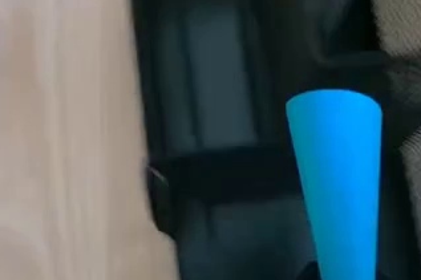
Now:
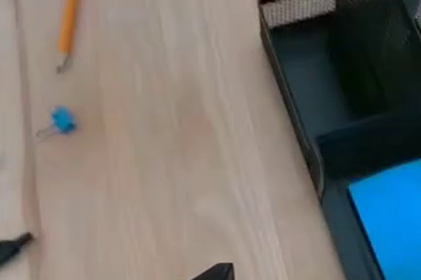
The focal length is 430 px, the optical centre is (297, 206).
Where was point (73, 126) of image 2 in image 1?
out of view
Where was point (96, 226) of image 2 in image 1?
out of view
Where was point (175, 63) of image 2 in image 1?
out of view
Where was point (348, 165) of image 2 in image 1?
[226, 194]
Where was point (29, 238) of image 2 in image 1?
out of view
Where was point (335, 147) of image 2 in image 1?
[192, 176]
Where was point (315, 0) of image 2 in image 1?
out of view
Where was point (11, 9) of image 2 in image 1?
out of view
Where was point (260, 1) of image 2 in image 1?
out of view
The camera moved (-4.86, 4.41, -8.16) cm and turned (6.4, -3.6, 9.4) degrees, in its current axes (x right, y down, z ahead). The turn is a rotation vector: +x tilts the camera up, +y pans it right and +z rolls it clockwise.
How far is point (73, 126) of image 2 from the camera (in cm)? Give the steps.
In image 1: out of view, so can't triangulate
Estimated depth ≈ 27.6 cm
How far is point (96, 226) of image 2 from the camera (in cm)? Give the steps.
In image 1: out of view, so can't triangulate
Estimated depth ≈ 26.0 cm
